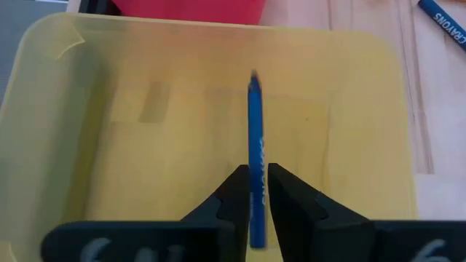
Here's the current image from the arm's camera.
Side of the yellow bin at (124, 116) with respect to the end effector: left or right?
left
Give me the in-plane correction for aiming the gripper at the dark blue pen at (448, 25). Answer in centimeters. No need to be exact. Positive means right and up.
(17, 7)
Work out how far the yellow bin is from the camera's viewpoint. Answer in centimeters. No need to be exact.
17
